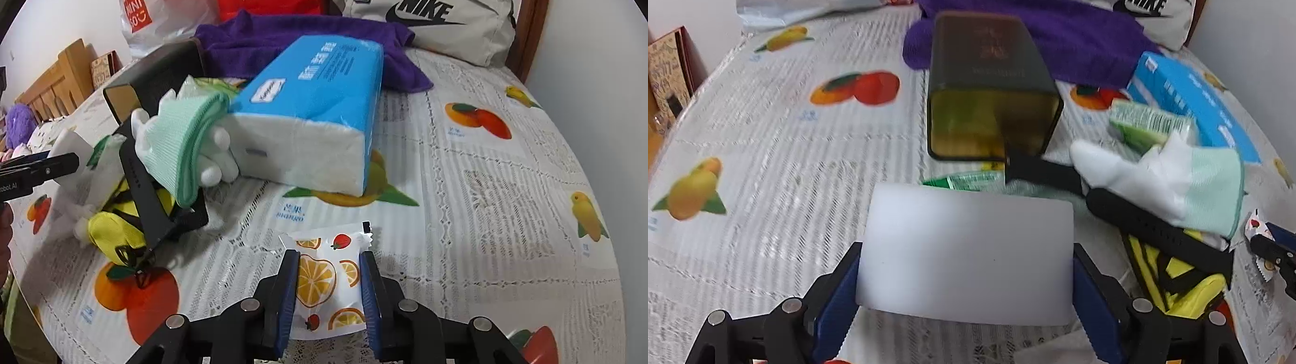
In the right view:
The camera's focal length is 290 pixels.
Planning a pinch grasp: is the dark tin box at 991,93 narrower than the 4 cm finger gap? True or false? False
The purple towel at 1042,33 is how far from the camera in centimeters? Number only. 31.8
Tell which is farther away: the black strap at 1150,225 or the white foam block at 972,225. black strap
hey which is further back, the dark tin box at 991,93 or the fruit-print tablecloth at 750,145 fruit-print tablecloth
